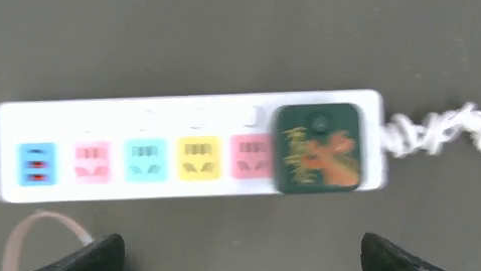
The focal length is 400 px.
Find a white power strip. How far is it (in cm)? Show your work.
Location: (102, 149)
Edges: (188, 95), (191, 195)
Span in pixels = √((191 − 188)² + (195 − 95)²) = 100 px
Actual span ≈ 7.7 cm
Depth = focal length × actual span / span in pixels = 400 × 7.7 / 100 = 30.8 cm
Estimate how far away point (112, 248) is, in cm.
13.5
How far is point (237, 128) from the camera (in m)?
0.31
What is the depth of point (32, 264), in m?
0.33
